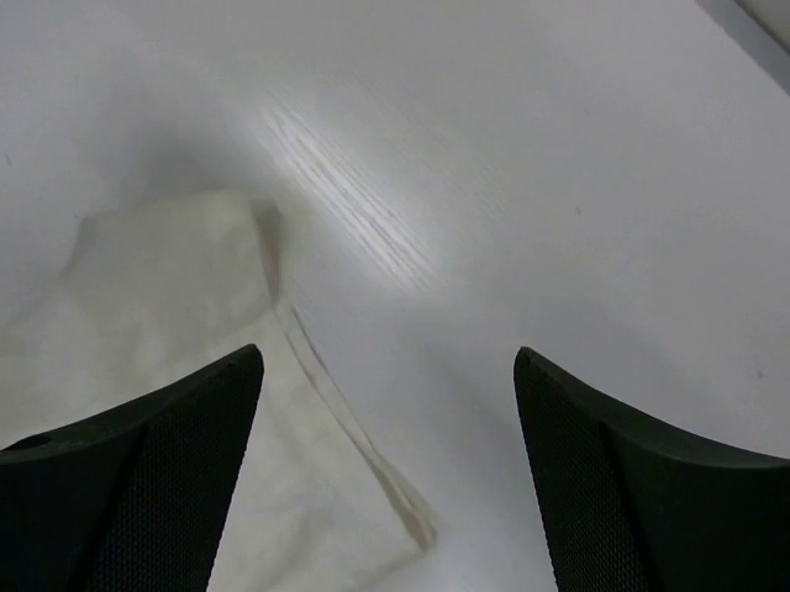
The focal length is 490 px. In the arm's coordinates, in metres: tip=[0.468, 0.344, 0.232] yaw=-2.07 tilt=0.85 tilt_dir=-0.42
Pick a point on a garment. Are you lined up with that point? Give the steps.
Garment: pixel (161, 292)
Where the gripper would land, going straight down: (427, 312)
Error right in the picture ≈ -0.209 m
Error up in the picture ≈ 0.014 m
Picture right, in the arm's axes = (cos(yaw), sin(yaw)) = (cos(-2.07), sin(-2.07)) = (-0.479, -0.878)
Picture up, in the arm's axes = (-sin(yaw), cos(yaw)) = (0.878, -0.479)
Move = error right × picture right + error up × picture up = -0.209 × (-0.479, -0.878) + 0.014 × (0.878, -0.479) = (0.112, 0.177) m
Target = tip + move = (0.468, 0.344) + (0.112, 0.177) = (0.580, 0.521) m
Distance to move = √(0.112² + 0.177²) = 0.209 m
Lined up (within 0.02 m)? 0.209 ≥ 0.02, so no
